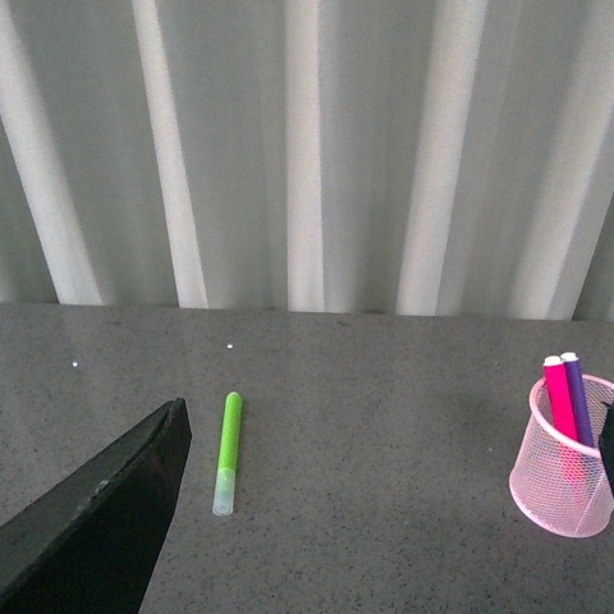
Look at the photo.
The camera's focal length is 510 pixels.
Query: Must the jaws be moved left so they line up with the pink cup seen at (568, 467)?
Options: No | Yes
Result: No
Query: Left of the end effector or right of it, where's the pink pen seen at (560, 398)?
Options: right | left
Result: right
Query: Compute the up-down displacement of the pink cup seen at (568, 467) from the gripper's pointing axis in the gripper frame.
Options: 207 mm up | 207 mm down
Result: 207 mm down
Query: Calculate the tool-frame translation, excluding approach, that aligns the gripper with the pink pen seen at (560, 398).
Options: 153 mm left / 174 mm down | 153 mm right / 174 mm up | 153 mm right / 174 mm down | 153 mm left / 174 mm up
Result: 153 mm right / 174 mm down
